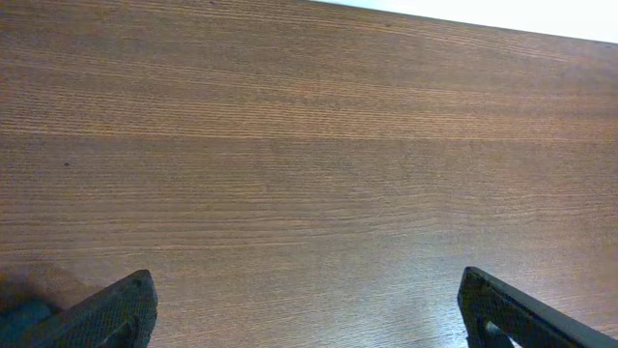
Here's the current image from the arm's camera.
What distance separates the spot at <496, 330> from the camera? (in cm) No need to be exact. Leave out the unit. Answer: 8
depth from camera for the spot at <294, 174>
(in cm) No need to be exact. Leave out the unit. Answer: 31
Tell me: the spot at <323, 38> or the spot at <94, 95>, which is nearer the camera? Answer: spot at <94, 95>
